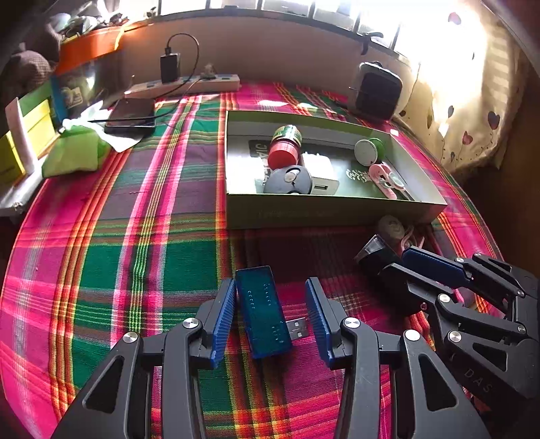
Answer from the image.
**Question:** Planning a pinch grasp on the blue USB stick at (263, 314): how wide is it (meters)?
**Answer:** 0.022m.

**Question:** please estimate depth for the blue USB stick at (263, 314)
(Unit: meters)
**Answer:** 0.107m.

